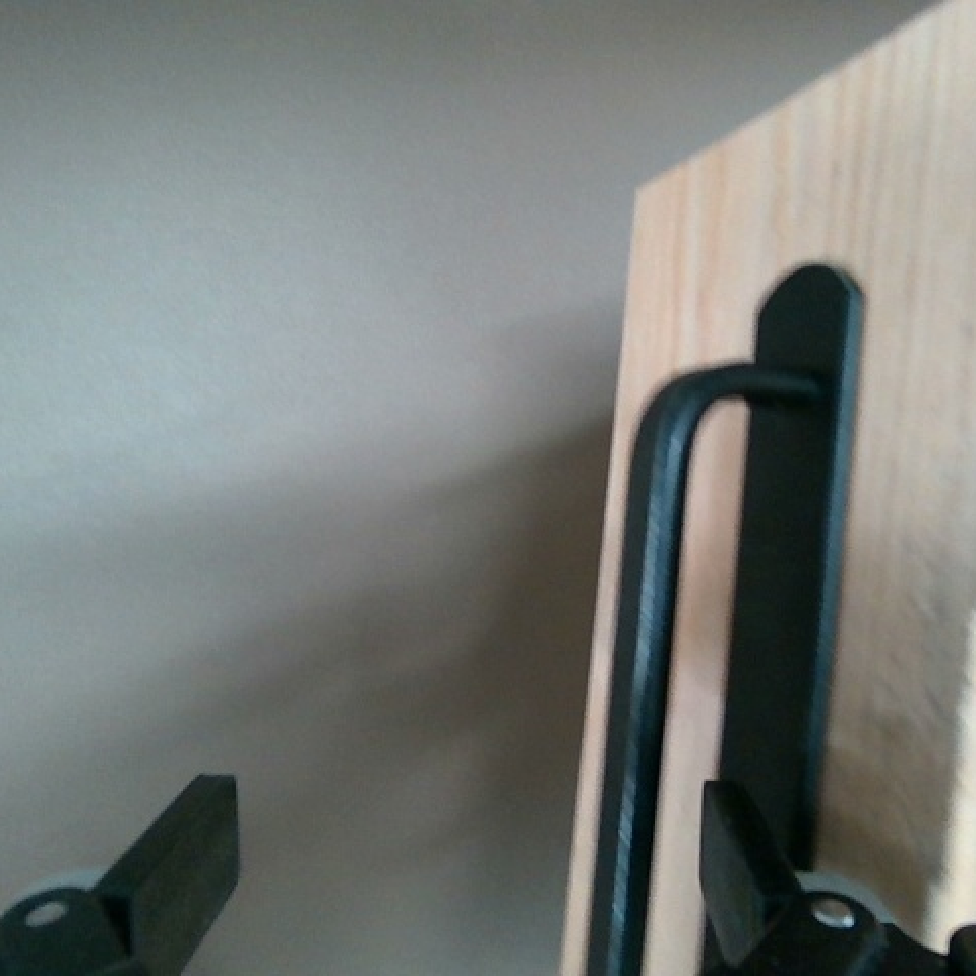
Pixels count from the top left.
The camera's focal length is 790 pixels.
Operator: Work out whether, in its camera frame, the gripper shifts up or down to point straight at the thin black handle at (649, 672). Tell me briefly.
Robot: Direction: up.
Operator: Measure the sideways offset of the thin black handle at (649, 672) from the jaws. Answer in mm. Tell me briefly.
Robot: It's 34 mm to the right.
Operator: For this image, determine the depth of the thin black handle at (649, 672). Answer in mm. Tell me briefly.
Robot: 135 mm or so.
